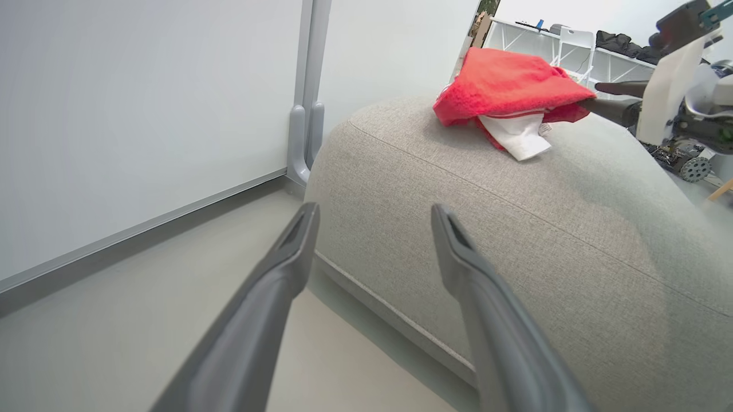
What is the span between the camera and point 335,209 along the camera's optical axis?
40.0cm

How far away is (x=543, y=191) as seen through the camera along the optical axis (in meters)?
0.303

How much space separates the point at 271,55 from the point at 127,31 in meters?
0.233

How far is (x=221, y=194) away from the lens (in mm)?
581

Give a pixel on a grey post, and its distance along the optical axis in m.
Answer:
(303, 131), 0.675 m

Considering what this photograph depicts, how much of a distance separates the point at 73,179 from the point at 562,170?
628 mm

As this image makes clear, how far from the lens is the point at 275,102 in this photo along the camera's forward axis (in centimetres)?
58.3

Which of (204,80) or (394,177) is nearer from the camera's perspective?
(394,177)

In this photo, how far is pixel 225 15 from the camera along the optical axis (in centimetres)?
42.0

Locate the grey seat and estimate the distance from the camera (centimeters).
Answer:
(515, 240), 28.8 centimeters

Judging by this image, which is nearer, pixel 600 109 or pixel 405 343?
pixel 600 109

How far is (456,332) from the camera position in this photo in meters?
0.348

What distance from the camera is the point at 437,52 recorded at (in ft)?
3.646

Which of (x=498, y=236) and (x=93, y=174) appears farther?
(x=93, y=174)

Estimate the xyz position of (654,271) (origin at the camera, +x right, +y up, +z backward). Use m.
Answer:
(0.271, -0.072, -0.253)

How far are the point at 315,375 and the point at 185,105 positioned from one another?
46.3 centimetres

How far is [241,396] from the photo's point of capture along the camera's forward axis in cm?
5.2

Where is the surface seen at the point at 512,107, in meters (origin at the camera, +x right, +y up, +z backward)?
(0.162, 0.098, -0.311)

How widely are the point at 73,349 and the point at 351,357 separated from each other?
392mm
